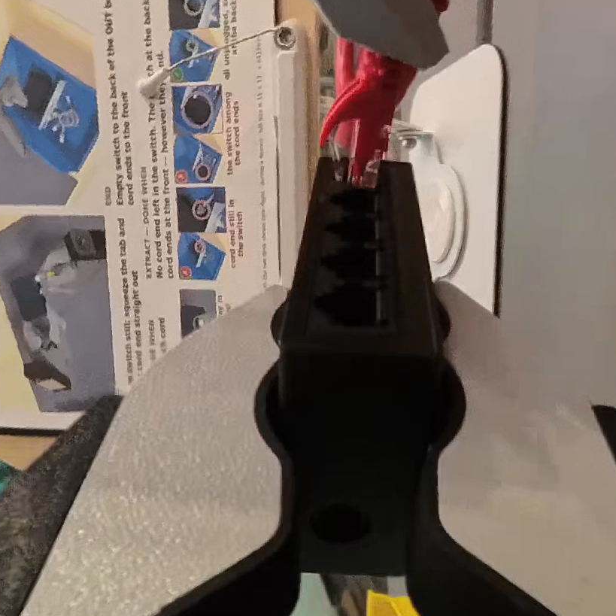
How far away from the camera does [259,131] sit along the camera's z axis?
35.5 centimetres

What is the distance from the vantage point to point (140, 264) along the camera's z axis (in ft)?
1.268

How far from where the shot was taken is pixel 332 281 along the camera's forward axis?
0.101 meters

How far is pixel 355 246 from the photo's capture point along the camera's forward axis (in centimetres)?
11.1

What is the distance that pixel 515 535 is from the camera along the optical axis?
7.0cm

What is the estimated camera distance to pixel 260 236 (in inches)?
14.34
